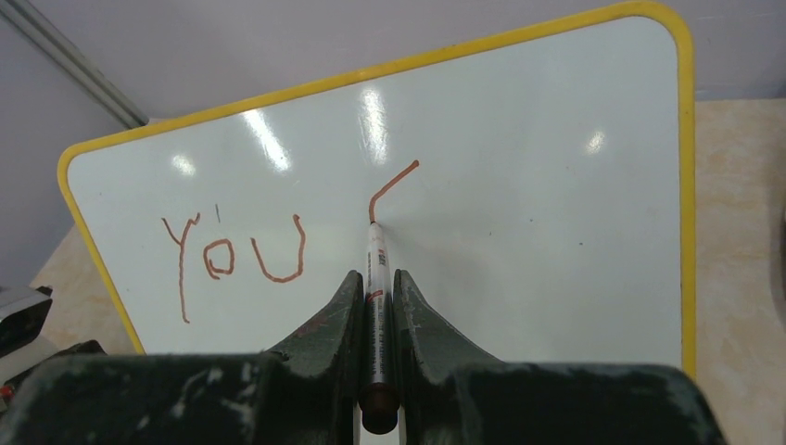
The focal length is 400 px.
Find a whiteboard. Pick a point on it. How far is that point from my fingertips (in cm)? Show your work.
Where the fingertips would meet: at (382, 280), depth ≈ 14.9 cm
Whiteboard: at (536, 220), depth ≈ 19.6 cm
Ahead = object depth - fingertip depth = 19.6 - 14.9 = 4.7 cm
Right of the fingertips ≈ 7.4 cm
Down from the fingertips ≈ -2.3 cm
Distance = √(ahead² + right² + down²) = √(4.7² + 7.4² + (-2.3)²) = 9.1 cm
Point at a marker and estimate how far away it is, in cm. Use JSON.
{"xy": [377, 396], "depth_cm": 8.7}
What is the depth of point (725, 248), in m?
0.34
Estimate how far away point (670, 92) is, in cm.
16.5
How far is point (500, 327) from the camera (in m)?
0.22
